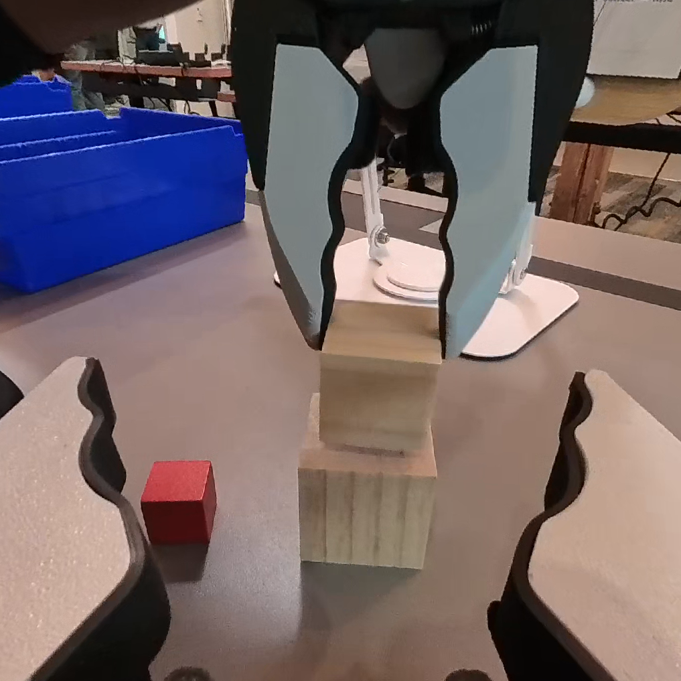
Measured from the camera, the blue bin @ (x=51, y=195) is 42.9 centimeters away.
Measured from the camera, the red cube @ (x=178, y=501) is 20.9 centimeters away.
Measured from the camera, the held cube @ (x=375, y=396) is 17.8 centimeters away.
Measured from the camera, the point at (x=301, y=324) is 18.7 centimeters away.
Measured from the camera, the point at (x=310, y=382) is 33.6 centimeters away.
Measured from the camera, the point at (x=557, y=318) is 41.8 centimeters away.
